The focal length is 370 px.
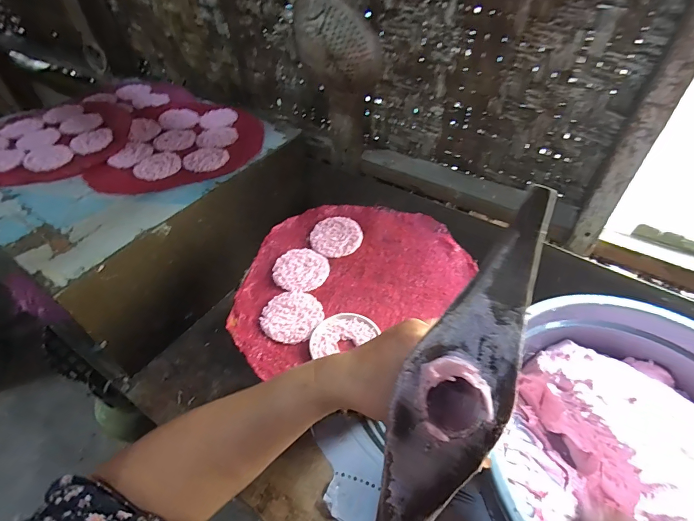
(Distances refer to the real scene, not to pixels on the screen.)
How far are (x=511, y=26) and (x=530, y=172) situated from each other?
27.3 cm

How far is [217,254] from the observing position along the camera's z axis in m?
0.710

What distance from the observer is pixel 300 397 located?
261mm

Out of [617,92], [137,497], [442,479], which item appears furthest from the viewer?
[617,92]

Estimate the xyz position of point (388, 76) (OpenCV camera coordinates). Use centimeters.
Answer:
(9.1, -40.3, 80.4)

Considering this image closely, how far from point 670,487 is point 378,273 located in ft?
1.464

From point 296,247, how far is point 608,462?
0.545 m

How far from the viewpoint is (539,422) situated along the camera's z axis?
59.3 cm

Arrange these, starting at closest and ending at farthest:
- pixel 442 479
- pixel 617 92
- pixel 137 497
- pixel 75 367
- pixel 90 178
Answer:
pixel 442 479 → pixel 137 497 → pixel 617 92 → pixel 90 178 → pixel 75 367

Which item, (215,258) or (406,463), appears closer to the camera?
(406,463)

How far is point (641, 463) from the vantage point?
1.551 ft

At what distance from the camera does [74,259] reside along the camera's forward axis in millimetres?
528

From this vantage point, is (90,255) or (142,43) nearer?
(90,255)

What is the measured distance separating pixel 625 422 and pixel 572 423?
65 mm

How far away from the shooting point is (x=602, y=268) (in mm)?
718

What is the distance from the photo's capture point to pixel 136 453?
0.889 ft

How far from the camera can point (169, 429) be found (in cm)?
28.0

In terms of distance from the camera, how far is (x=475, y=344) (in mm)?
218

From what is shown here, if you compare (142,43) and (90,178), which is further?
(142,43)

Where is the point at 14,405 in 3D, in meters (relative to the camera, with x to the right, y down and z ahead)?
(-1.241, 0.540, 1.365)

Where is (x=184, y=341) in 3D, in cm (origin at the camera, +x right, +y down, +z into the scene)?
(-31.2, 15.6, 70.4)

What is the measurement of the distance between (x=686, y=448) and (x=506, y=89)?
2.049 feet

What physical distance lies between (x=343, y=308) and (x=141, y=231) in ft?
1.089
